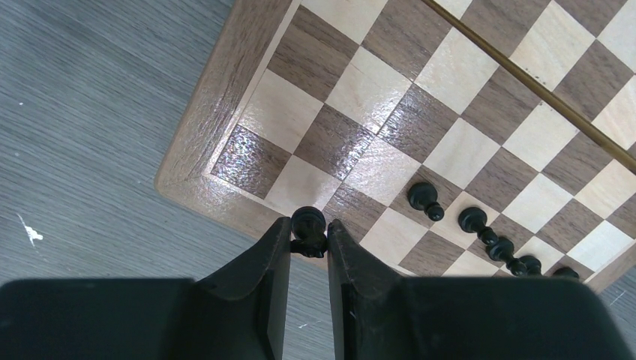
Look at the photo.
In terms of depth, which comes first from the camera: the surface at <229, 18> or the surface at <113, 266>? surface at <229, 18>
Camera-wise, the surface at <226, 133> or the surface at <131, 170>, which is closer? surface at <226, 133>
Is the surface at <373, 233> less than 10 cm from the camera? no
